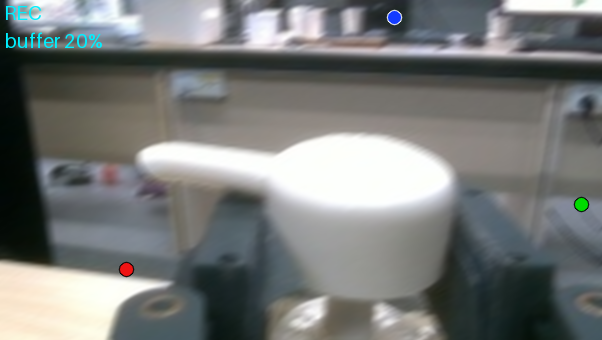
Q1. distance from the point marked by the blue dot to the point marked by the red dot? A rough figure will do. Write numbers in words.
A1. One hundred thirty-two centimetres.

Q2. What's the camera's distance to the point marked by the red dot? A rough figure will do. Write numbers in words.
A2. One hundred seventy-eight centimetres.

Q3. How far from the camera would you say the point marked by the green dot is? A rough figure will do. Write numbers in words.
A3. One hundred eighty-nine centimetres.

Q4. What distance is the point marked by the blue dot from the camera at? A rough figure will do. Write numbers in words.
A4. One hundred ninety-four centimetres.

